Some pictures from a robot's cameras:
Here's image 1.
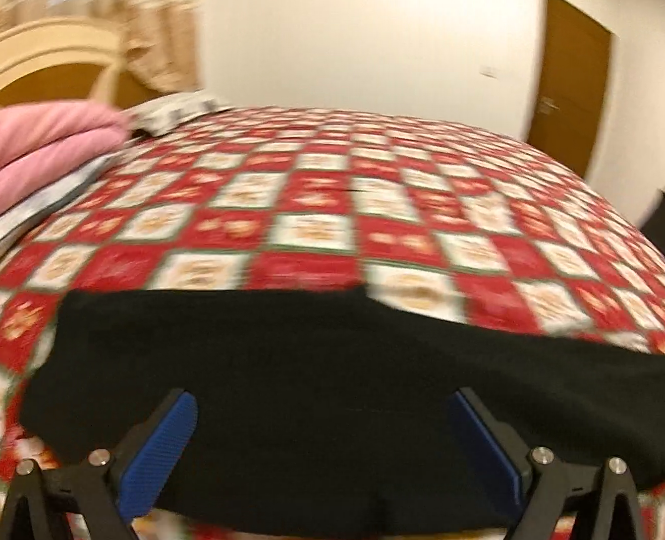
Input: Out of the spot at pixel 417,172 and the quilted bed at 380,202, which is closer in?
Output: the quilted bed at 380,202
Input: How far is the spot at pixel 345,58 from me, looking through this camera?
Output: about 68.4in
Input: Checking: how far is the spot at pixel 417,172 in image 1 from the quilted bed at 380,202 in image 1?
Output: about 7.9in
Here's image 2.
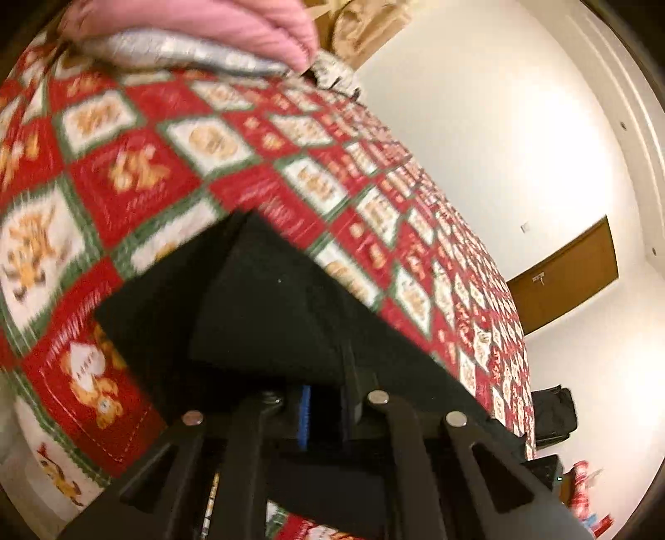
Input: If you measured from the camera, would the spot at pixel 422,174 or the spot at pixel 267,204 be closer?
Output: the spot at pixel 267,204
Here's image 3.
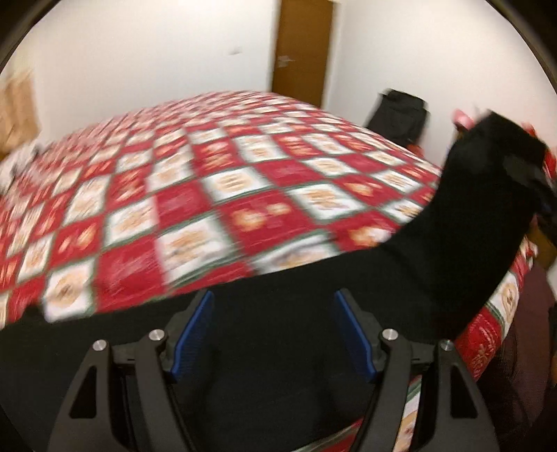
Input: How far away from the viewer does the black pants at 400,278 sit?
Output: about 7.2in
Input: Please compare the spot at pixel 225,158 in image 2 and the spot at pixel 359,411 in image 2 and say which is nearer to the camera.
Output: the spot at pixel 359,411 in image 2
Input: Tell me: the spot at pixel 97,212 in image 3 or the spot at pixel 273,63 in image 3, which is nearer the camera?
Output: the spot at pixel 97,212 in image 3
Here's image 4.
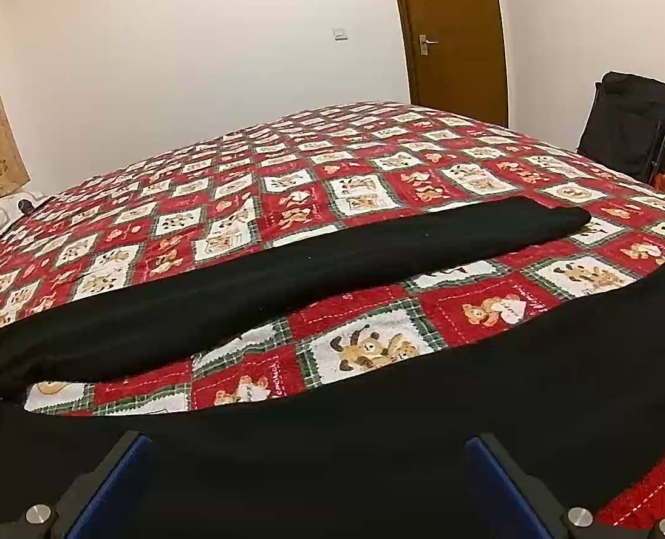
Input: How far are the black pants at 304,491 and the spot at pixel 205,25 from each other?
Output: about 93.4in
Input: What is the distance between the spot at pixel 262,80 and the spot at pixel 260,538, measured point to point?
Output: about 91.6in
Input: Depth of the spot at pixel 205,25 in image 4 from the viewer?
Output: about 70.0in
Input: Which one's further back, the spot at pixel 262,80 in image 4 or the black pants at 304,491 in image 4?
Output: the spot at pixel 262,80 in image 4
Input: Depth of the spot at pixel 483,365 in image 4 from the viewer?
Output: about 8.0in
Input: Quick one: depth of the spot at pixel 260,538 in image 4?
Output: about 5.5in
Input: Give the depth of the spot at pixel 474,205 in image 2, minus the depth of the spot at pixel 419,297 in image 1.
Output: 64.9in
